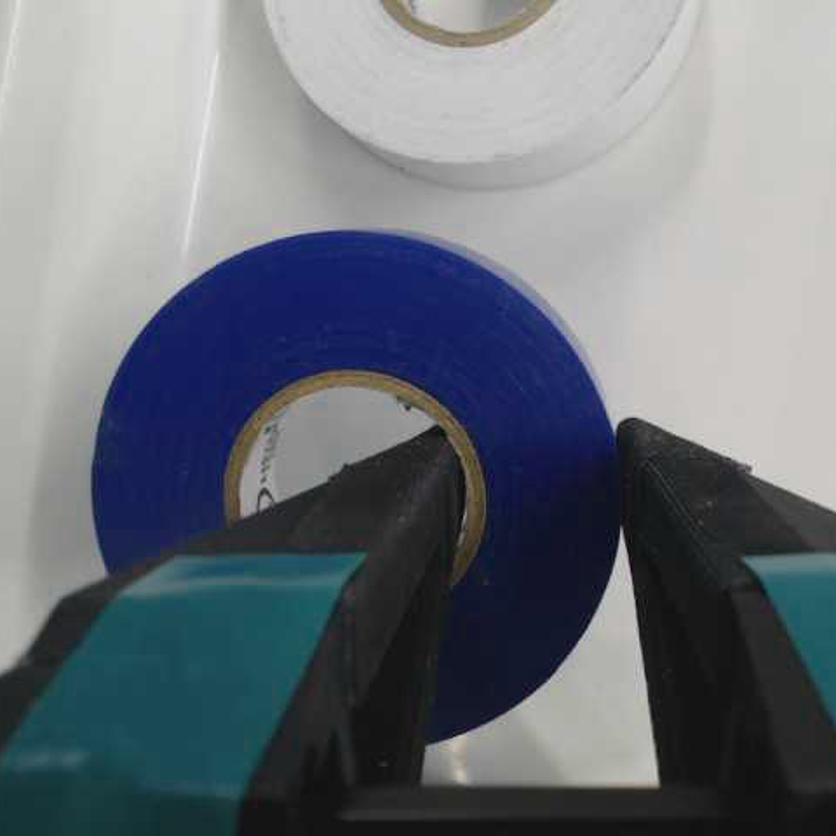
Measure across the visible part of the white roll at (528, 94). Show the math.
Physical span ≈ 6.1 cm
Endpoints: (309, 94), (662, 94)
Span in the image = 662 − 309 = 353 px
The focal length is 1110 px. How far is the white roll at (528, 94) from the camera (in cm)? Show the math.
Distance = focal length × physical span / span in the image = 1110 × 6.1 / 353 = 19.2 cm
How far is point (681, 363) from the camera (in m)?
0.196
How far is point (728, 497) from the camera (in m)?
0.100
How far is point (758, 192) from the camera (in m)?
0.195
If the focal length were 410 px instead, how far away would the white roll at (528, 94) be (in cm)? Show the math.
Distance = focal length × physical span / span in the image = 410 × 6.1 / 353 = 7.1 cm
